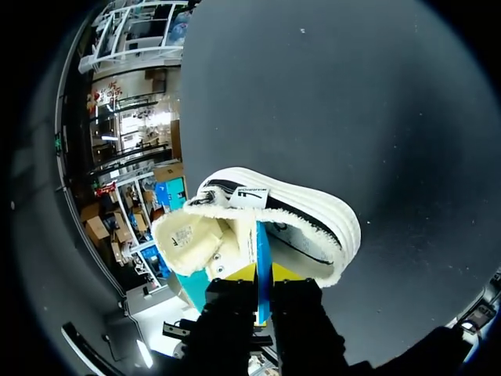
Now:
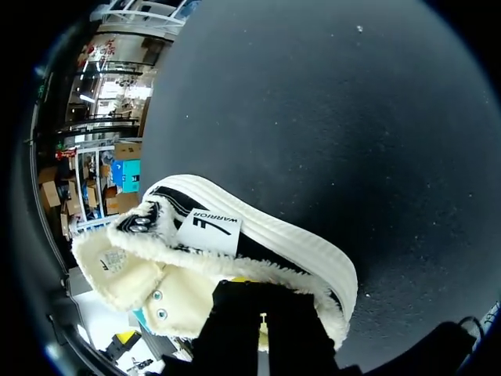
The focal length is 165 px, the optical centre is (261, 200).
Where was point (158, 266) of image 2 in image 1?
[217, 237]
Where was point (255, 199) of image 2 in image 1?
[277, 173]
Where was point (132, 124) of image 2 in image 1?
[164, 148]
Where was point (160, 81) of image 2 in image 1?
[183, 107]
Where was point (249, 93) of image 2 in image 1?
[254, 105]
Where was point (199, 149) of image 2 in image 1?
[233, 151]
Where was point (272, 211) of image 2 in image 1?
[290, 180]
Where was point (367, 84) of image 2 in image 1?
[319, 75]
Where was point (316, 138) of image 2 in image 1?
[300, 122]
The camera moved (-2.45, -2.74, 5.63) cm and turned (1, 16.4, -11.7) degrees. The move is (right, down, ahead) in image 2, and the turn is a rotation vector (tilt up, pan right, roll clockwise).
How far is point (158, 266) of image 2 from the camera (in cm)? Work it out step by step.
Same point in image 1: (217, 237)
Lens distortion: too large to triangulate
Depth ≈ 12.3 cm
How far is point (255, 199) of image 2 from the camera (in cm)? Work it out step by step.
Same point in image 1: (277, 173)
Lens distortion: small
With the camera's turn undone = (277, 173) rotated by (-1, -16.4, 11.7) degrees = (235, 175)
Parallax in y = 175 - 199 = -24 px
Pixels from centre = 175 - 200 = -25 px
Depth = (focal length * move down - pixels from centre * move ahead) / parallax = (165 * (-2.74) - (-25) * 5.63) / (-24) = (-452.1 - (-140.75)) / (-24) = -311.35 / (-24) = 13.0 cm
